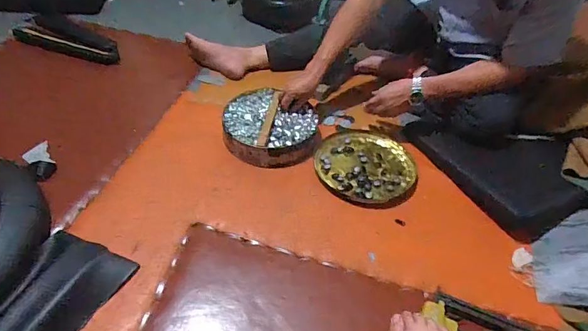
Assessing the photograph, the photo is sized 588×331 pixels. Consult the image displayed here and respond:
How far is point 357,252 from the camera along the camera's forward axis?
896 millimetres

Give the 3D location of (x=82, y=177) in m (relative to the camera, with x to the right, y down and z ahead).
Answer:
(-0.517, 0.029, 0.995)

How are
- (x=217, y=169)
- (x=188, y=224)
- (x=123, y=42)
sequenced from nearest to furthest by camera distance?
(x=188, y=224) < (x=217, y=169) < (x=123, y=42)

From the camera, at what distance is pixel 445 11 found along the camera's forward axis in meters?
1.15

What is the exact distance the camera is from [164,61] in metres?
1.35

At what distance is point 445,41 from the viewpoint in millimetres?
1189

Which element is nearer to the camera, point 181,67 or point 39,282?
point 39,282

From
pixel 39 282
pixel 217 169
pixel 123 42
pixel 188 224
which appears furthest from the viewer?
pixel 123 42

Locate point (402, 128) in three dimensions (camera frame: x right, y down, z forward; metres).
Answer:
(0.303, -0.103, 1.153)

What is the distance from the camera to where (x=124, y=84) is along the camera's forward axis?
4.286ft

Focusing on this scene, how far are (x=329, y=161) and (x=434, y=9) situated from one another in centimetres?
54.1

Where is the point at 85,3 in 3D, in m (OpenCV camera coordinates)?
(-0.761, -0.592, 1.489)

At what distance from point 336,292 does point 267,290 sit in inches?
5.40

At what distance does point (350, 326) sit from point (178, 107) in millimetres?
740

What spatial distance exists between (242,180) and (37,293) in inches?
18.61

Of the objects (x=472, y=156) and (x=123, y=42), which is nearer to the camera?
(x=472, y=156)

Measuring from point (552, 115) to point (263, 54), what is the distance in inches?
32.10

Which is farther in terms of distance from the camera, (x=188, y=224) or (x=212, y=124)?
(x=212, y=124)

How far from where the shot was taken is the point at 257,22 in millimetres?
1584

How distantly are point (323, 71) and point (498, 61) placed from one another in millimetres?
447

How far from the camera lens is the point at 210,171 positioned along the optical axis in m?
1.01

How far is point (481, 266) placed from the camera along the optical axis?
2.952 feet

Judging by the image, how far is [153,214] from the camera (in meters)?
0.90
